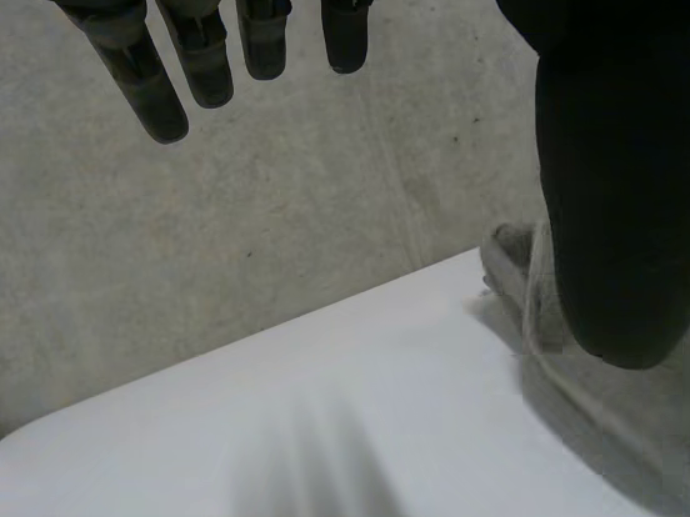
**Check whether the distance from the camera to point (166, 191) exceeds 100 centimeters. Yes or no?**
no

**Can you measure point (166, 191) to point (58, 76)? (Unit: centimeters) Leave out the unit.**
16.6

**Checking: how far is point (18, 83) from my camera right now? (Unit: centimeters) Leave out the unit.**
54.4

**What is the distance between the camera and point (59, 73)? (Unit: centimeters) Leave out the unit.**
55.0

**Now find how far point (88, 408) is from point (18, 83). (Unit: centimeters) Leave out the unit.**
37.6

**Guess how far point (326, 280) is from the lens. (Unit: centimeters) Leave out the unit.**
65.3

